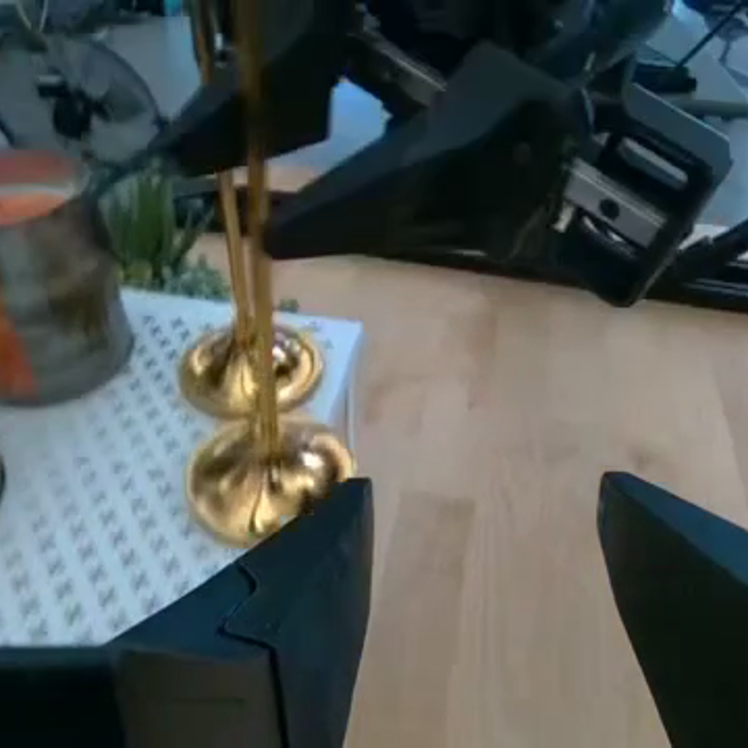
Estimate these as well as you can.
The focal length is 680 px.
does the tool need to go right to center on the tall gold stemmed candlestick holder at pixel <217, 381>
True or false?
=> False.
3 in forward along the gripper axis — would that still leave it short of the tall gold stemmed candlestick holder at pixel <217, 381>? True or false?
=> True.
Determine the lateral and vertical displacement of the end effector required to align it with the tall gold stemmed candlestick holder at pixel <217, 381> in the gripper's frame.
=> 4.0 in to the left and 1.9 in down.
